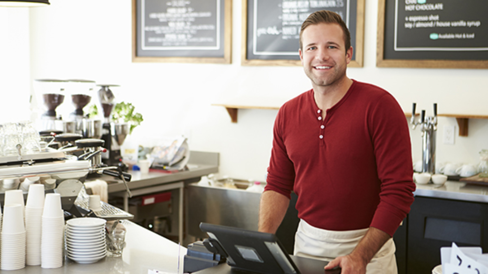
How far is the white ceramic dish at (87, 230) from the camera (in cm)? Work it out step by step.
Edge pixels: (65, 230), (105, 230)
Real size ≈ 13.4 cm
Size in pixels = 105 − 65 = 40 px
Focal length ≈ 520 px
Depth = focal length × real size ÷ size in pixels = 520 × 13.4 ÷ 40 = 174.2 cm
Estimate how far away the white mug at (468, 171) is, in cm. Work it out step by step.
Edge pixels: (455, 171), (477, 169)
Real size ≈ 12.4 cm
Size in pixels = √((477 − 455)² + (171 − 169)²) = 22 px
Depth = focal length × real size ÷ size in pixels = 520 × 12.4 ÷ 22 = 293.1 cm
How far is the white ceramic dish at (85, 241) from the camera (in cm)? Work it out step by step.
Edge pixels: (65, 242), (105, 241)
Real size ≈ 13.7 cm
Size in pixels = √((105 − 65)² + (242 − 241)²) = 40 px
Depth = focal length × real size ÷ size in pixels = 520 × 13.7 ÷ 40 = 178.1 cm
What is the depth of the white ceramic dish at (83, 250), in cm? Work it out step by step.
Edge pixels: (66, 251), (106, 249)
Real size ≈ 13.7 cm
Size in pixels = √((106 − 66)² + (251 − 249)²) = 40 px
Depth = focal length × real size ÷ size in pixels = 520 × 13.7 ÷ 40 = 178.1 cm
